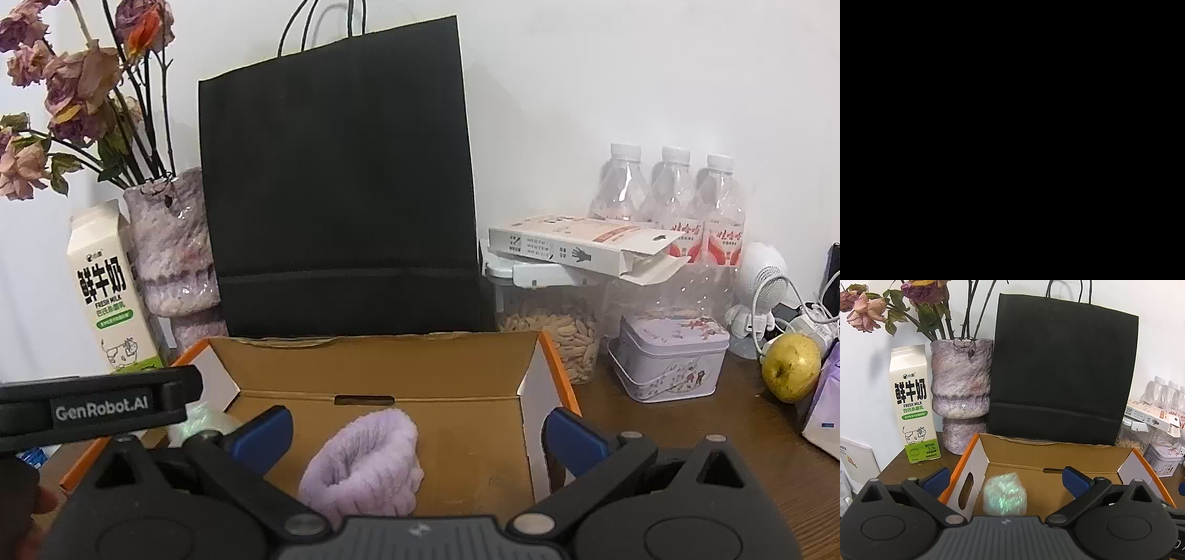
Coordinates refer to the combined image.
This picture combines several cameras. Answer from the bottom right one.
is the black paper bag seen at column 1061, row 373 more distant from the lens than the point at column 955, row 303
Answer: No
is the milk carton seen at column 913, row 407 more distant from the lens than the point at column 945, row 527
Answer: Yes
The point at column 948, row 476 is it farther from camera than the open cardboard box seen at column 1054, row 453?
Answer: No
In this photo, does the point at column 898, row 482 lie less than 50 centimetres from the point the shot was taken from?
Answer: Yes
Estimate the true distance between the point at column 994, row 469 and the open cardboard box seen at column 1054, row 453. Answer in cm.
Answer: I get 12.0 centimetres.
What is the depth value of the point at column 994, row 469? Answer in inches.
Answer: Depth: 13.1 inches.
